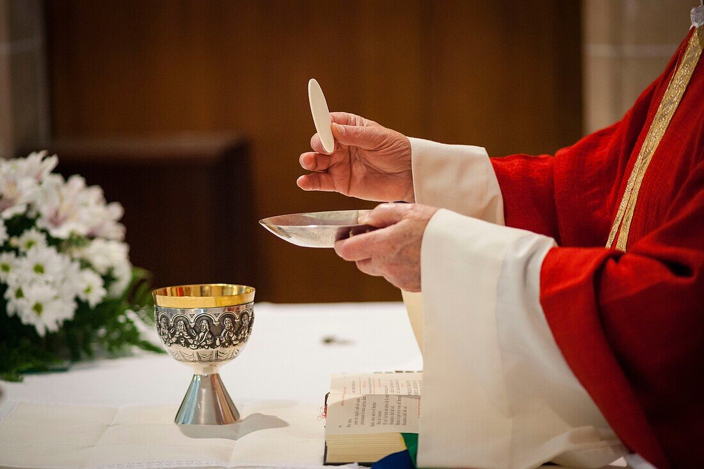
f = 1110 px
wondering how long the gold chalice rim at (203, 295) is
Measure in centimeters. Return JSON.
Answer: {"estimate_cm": 12.1}
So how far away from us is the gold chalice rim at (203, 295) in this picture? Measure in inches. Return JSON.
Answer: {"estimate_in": 55.0}
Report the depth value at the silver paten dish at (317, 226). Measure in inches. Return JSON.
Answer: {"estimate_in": 49.4}
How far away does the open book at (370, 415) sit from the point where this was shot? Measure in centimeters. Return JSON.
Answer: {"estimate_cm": 127.8}
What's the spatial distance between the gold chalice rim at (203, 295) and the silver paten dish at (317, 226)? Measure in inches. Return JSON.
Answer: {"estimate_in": 8.7}
